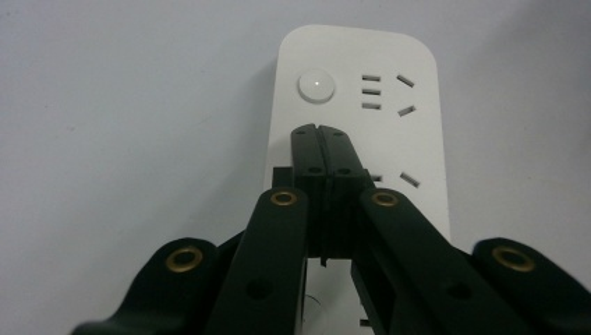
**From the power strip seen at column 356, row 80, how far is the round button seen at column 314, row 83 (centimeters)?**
approx. 1.8 centimeters

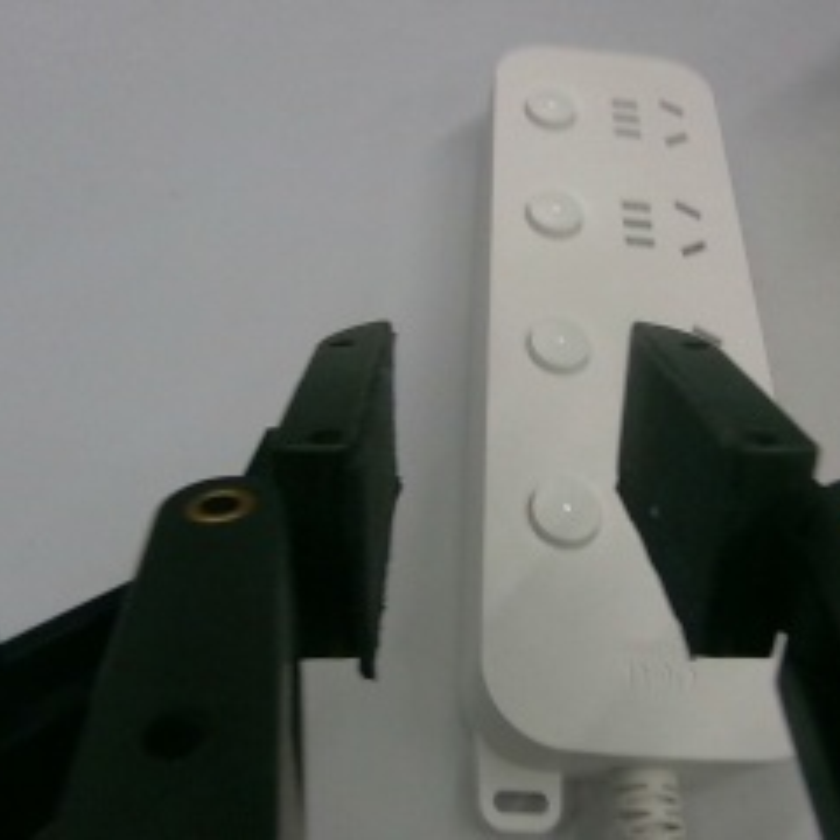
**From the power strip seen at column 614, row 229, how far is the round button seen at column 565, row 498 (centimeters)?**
approx. 8.1 centimeters

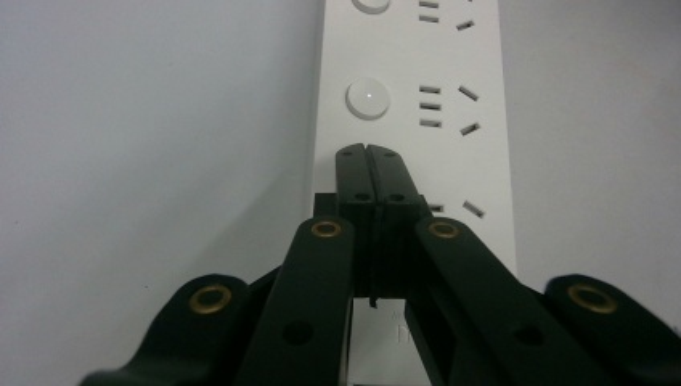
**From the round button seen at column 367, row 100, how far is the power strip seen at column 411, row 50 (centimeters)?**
approx. 2.8 centimeters

